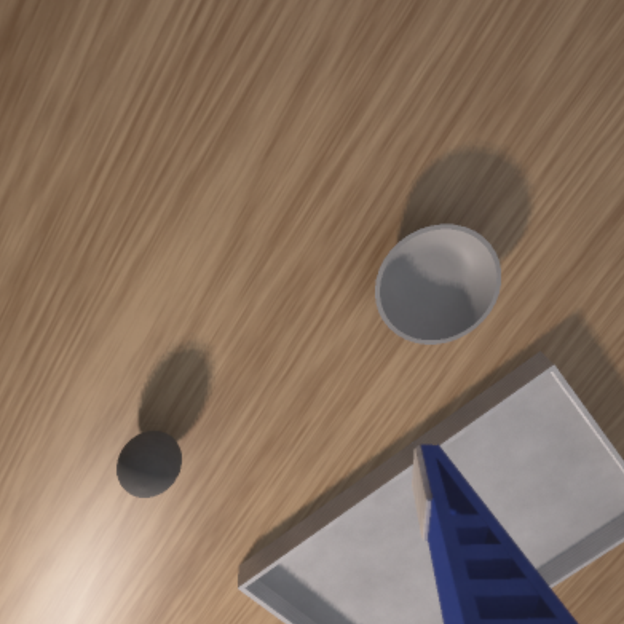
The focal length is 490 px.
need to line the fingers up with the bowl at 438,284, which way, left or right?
Right.
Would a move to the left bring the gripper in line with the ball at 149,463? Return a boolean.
True
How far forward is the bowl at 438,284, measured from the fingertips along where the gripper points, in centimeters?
Roughly 19.5 cm.
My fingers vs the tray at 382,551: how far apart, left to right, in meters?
Right by 0.075 m.
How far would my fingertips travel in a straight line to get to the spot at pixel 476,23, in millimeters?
Roughly 262 mm.
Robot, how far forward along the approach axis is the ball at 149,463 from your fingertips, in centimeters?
Roughly 13.6 cm.
